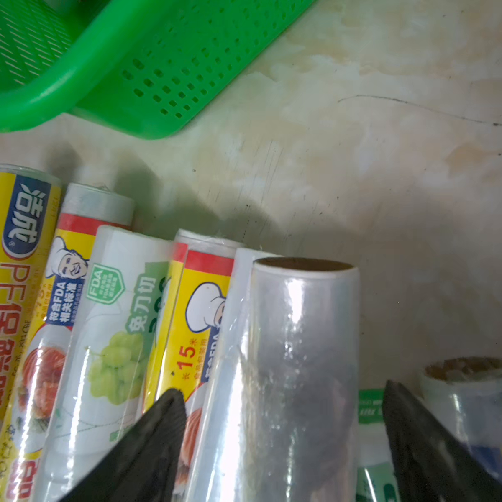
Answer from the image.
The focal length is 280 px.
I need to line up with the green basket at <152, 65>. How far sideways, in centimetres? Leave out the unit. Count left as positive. +6.7
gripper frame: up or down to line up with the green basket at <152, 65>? up
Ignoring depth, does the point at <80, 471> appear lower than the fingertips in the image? yes
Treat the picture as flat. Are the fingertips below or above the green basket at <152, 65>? below
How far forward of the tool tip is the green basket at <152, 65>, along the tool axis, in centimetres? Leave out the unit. 10.0
